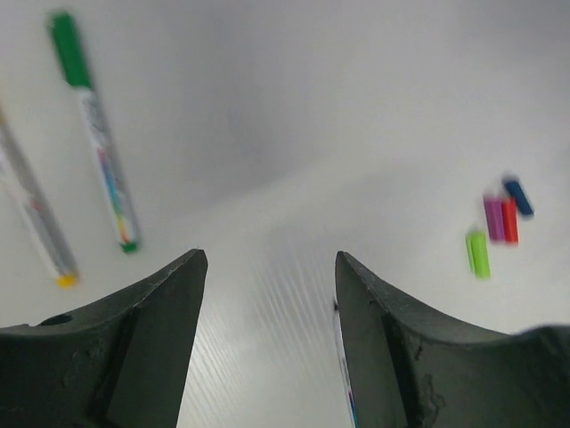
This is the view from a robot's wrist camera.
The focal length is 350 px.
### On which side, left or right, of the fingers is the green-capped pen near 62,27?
left

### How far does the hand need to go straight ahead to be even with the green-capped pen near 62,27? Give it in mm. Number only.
121

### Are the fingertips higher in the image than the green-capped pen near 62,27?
no

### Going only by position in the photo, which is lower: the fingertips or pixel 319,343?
pixel 319,343

